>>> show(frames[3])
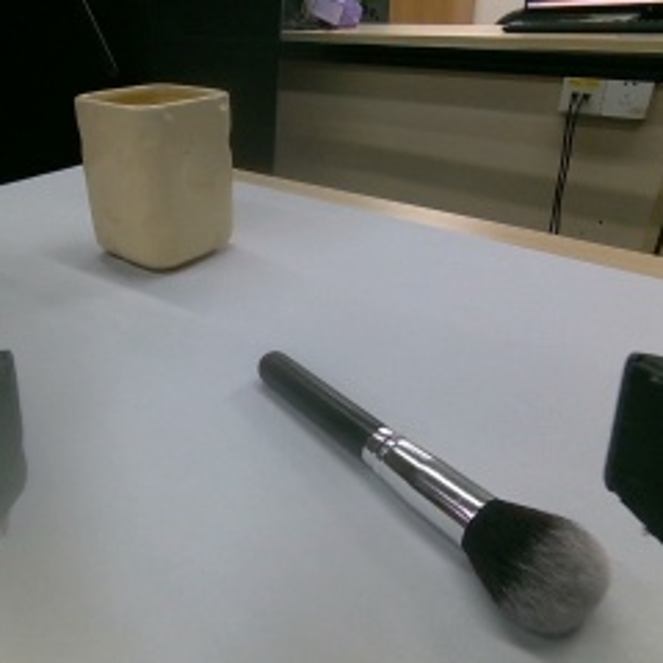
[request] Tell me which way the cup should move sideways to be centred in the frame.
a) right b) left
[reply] a) right
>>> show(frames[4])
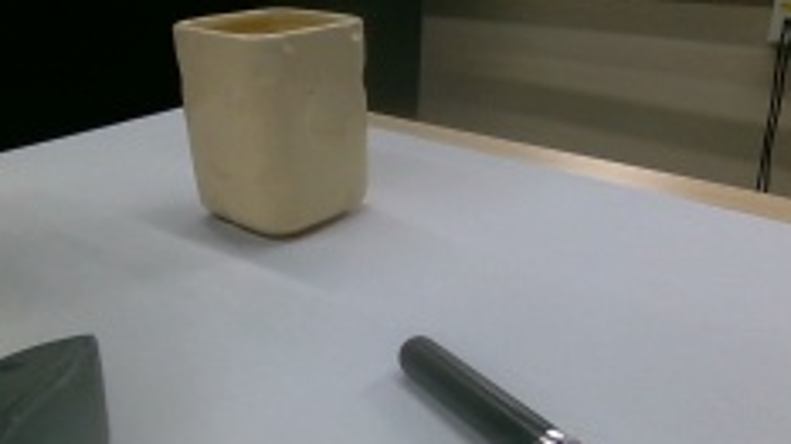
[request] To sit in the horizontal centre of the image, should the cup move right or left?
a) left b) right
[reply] b) right
